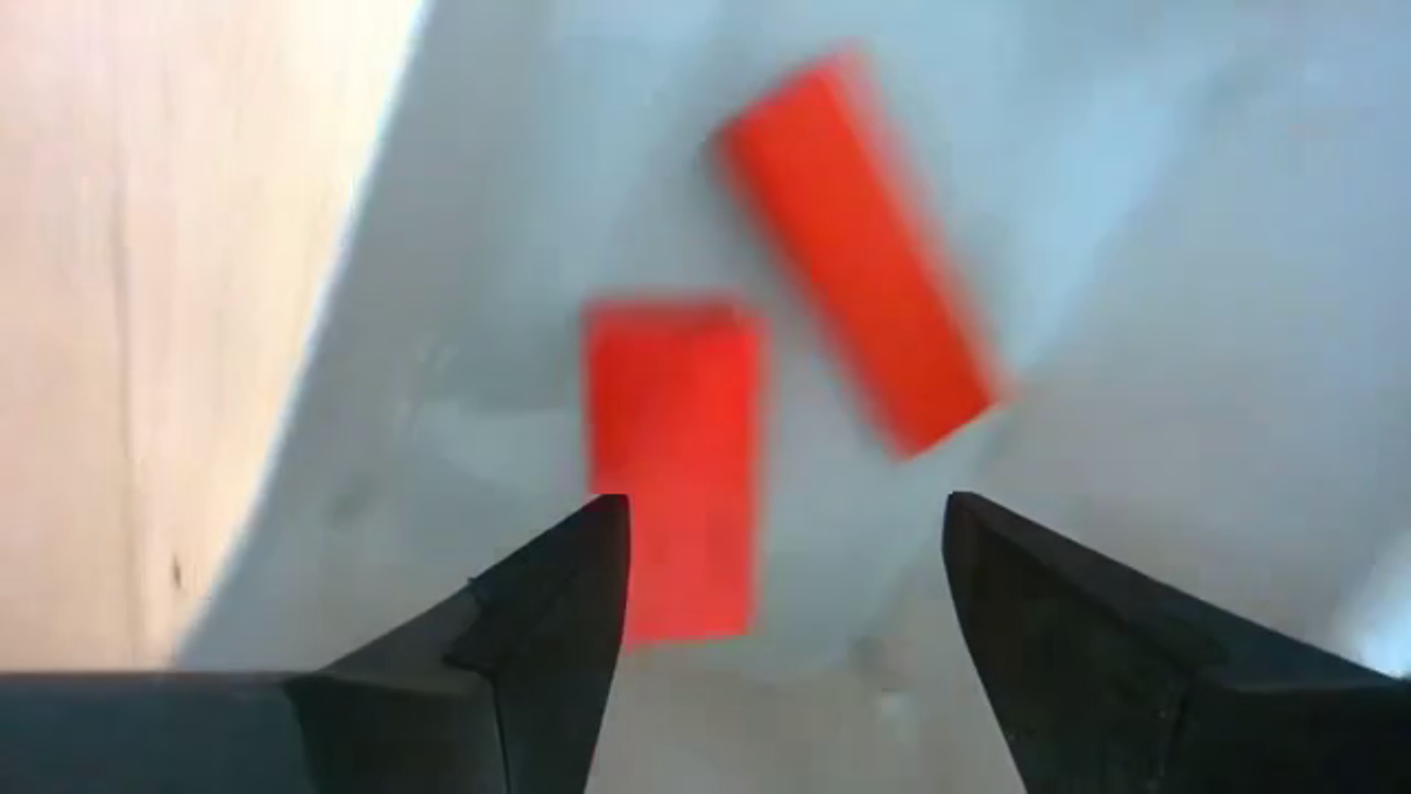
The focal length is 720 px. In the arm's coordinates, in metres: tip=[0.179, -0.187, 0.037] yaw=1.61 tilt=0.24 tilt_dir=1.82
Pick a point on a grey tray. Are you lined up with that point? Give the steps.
Grey tray: at (1147, 265)
Spot straight below the gripper: (699, 415)
Gap right in the picture ≈ 0.104 m
Gap up in the picture ≈ 0.032 m
Picture right, in the arm's axes = (cos(yaw), sin(yaw)) = (cos(1.61), sin(1.61)) = (-0.039, 0.999)
Picture up, in the arm's axes = (-sin(yaw), cos(yaw)) = (-0.999, -0.039)
Move = gap right × picture right + gap up × picture up = 0.104 × (-0.039, 0.999) + 0.032 × (-0.999, -0.039) = (-0.036, 0.103) m
Target = tip + move = (0.179, -0.187) + (-0.036, 0.103) = (0.143, -0.084) m
Length of the move = √((-0.036)² + 0.103²) = 0.109 m
Lined up (within 0.02 m)? 0.109 ≥ 0.02, so no
